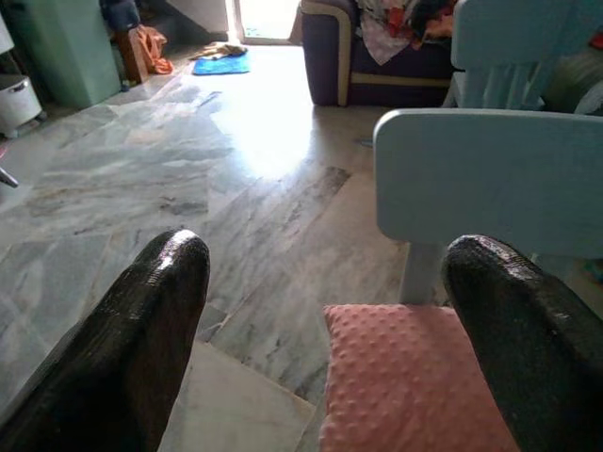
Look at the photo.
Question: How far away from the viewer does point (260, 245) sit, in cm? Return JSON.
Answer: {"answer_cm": 120.5}

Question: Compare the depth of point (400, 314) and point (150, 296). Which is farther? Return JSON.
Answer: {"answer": "point (400, 314)"}

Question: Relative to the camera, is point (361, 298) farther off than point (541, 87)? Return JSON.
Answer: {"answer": false}

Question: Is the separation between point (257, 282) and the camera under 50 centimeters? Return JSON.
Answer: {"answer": false}

